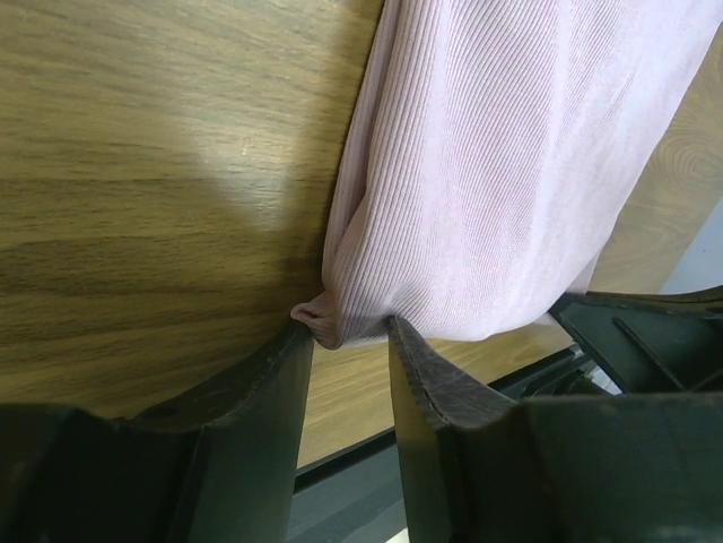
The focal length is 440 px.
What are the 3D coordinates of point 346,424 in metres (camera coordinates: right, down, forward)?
(-0.009, 0.069, 0.208)

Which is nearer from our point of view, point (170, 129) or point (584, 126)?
point (170, 129)

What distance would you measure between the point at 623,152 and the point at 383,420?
18.0 centimetres

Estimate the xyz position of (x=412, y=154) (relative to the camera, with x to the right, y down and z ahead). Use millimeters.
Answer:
(13, -34, 121)

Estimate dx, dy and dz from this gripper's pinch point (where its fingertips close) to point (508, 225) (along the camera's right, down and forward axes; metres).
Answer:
(0.062, -0.037, 0.024)

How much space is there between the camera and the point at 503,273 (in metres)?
0.185

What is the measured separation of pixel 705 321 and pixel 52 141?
284 millimetres

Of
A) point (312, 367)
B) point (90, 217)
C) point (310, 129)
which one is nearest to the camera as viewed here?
point (90, 217)

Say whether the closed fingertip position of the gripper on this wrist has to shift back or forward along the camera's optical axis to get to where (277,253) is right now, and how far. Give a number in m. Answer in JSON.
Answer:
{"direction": "back", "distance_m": 0.022}

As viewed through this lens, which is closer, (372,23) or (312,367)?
(372,23)

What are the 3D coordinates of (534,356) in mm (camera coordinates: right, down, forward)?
(141, 65, 365)

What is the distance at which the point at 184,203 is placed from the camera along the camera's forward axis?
0.332 ft

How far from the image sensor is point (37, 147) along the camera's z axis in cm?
7.8

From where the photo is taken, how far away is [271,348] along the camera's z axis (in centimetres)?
11.0

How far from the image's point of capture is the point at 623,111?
19.2cm

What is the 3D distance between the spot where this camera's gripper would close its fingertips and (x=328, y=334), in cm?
0.9

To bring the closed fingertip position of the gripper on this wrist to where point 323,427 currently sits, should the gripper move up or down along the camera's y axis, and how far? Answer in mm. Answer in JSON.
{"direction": "down", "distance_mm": 50}

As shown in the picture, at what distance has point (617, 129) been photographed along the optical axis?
19.7cm

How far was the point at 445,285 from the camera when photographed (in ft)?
0.519

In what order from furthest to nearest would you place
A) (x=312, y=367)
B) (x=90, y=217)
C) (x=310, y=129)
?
(x=312, y=367), (x=310, y=129), (x=90, y=217)

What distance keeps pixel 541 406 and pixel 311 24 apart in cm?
9.7

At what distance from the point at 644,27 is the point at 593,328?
15.1 centimetres

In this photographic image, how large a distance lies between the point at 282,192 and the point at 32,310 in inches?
2.44

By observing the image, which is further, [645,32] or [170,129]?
[645,32]

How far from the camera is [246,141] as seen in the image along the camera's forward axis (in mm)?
104

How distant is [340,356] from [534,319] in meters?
0.124

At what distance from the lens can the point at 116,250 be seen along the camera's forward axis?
0.317 feet
